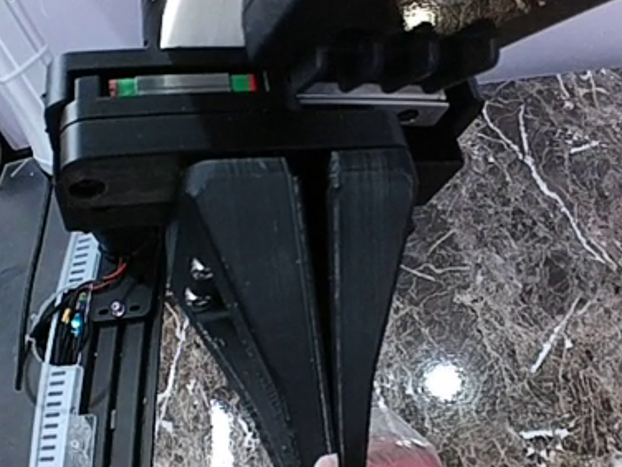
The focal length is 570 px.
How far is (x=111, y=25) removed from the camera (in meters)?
0.615

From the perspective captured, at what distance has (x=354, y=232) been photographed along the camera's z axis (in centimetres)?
11.0

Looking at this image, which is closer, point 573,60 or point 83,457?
point 83,457

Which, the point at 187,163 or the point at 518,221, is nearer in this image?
the point at 187,163

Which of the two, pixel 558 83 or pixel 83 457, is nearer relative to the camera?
pixel 83 457

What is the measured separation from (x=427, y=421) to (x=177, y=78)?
37.7 centimetres

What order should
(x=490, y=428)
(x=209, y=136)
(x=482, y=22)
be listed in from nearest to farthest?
(x=482, y=22), (x=209, y=136), (x=490, y=428)

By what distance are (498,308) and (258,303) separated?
405 millimetres

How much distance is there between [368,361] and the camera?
4.33 inches

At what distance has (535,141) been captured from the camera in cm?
57.7

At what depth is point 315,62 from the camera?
3.08 inches

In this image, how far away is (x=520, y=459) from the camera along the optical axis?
0.385m

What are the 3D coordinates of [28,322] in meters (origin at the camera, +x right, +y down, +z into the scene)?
(-0.300, 0.094, 0.548)

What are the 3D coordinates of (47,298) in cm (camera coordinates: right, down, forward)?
(-28.5, 7.0, 56.5)

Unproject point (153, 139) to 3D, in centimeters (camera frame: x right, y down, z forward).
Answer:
(-2.9, -1.7, 10.0)

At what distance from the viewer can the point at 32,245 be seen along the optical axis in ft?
2.027

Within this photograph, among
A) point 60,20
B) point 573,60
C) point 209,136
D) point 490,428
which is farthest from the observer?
point 573,60

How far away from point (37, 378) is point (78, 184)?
47.9 centimetres

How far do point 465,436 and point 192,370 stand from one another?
0.239 metres

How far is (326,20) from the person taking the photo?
66mm

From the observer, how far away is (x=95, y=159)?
0.317ft

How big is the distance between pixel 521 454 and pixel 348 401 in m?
0.345

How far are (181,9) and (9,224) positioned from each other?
0.655 metres
